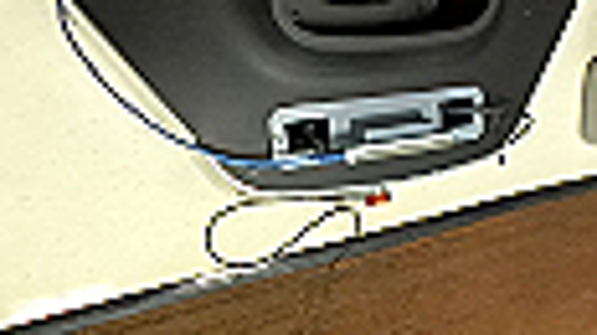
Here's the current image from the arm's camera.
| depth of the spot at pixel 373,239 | 907 millimetres. |
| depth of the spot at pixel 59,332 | 780 millimetres. |
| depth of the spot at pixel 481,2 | 421 millimetres. |
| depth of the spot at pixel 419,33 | 404 millimetres. |
